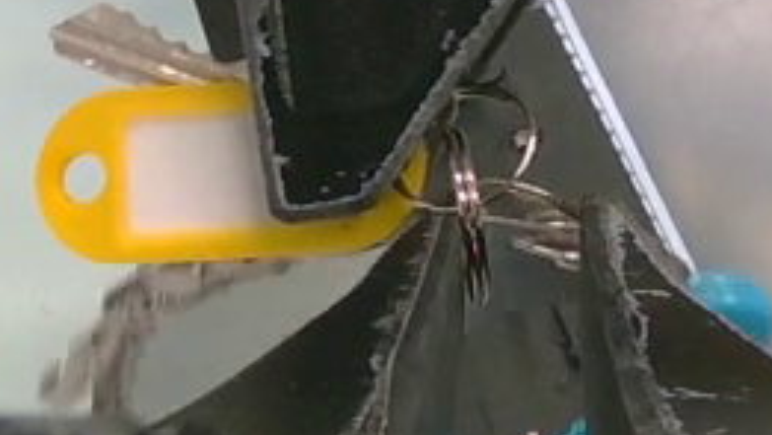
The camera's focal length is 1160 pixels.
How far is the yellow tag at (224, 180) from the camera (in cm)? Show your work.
True span ≈ 2.2 cm
Opposite edges: (222, 84), (226, 259)
Span in the image = √((226 − 222)² + (259 − 84)²) = 175 px
Distance = focal length × true span / span in the image = 1160 × 2.2 / 175 = 14.6 cm
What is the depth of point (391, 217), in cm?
14.1
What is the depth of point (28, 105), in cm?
45.8
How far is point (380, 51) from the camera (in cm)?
13.8
